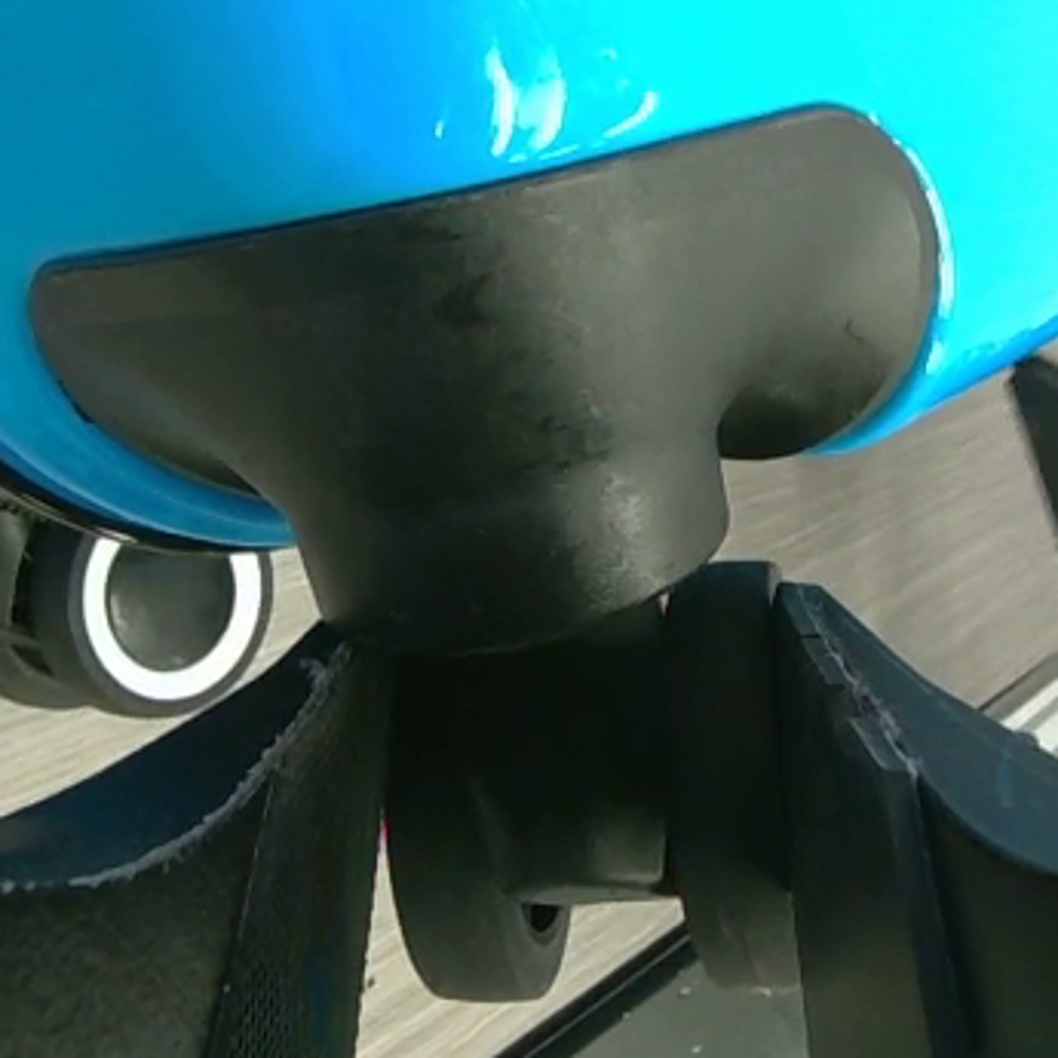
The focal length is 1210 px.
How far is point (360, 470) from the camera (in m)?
0.103
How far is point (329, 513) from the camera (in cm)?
10.7
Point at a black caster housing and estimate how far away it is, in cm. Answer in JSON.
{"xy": [59, 617], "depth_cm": 25.6}
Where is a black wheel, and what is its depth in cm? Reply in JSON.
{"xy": [148, 633], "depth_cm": 27.2}
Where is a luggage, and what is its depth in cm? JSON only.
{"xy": [387, 127], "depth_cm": 8.9}
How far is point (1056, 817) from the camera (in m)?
0.074
